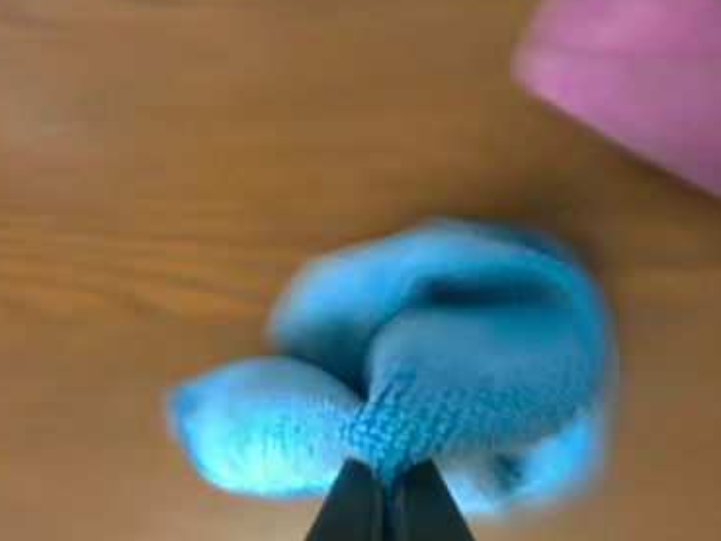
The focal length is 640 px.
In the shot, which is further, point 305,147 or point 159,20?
point 159,20

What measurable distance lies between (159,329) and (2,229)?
148 mm

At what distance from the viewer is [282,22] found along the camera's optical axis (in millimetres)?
403

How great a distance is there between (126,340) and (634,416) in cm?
28.1

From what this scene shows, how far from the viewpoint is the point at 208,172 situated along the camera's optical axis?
39.2 centimetres

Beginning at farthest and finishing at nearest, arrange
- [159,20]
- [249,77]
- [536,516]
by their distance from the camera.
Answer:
[159,20] → [249,77] → [536,516]

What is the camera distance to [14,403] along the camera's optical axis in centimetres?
39.3

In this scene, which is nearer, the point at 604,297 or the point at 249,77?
the point at 604,297

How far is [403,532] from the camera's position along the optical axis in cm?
7.0

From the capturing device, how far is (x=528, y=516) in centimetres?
29.1

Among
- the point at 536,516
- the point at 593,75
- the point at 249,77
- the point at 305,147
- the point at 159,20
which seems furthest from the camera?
the point at 159,20

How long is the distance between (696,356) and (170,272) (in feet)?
0.941

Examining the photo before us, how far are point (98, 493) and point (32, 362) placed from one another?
0.095 m

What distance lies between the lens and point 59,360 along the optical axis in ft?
1.281

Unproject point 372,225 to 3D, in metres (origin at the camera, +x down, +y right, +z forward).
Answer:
(-0.025, 0.007, 0.351)

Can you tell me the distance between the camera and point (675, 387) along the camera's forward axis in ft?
0.937

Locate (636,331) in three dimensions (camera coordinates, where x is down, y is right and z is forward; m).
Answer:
(0.029, 0.131, 0.297)

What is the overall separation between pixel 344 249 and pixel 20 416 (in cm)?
22.5

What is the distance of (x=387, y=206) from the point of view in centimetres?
35.1

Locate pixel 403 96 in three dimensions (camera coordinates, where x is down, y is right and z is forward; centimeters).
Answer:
(-10.0, 2.5, 36.5)

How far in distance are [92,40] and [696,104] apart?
1.281 ft

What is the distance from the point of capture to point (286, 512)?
0.326m

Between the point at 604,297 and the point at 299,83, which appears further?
the point at 299,83
